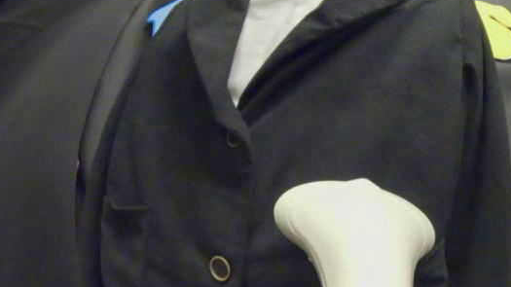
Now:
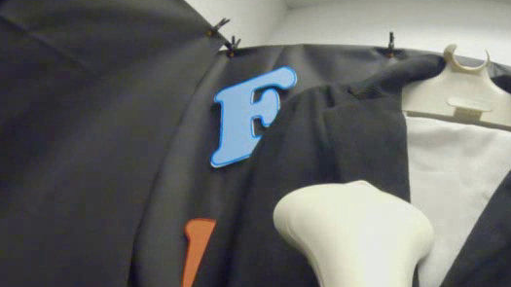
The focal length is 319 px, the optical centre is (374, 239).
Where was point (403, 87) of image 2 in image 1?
out of view
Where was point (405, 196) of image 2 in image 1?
[233, 38]
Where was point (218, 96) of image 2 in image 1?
[151, 17]
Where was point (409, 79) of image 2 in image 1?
out of view
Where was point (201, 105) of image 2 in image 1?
[136, 27]
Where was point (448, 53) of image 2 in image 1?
out of view
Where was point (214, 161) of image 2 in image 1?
hidden
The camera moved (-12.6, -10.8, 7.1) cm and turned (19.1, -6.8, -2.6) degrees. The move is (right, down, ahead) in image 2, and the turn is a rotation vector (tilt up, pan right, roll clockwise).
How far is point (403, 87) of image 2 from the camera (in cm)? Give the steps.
Match in image 1: out of view, so can't triangulate
Depth by eye ~ 31.5 cm
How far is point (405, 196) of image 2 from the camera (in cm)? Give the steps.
Match in image 1: (233, 38)
Lens distortion: too large to triangulate
Depth by eye ~ 24.8 cm
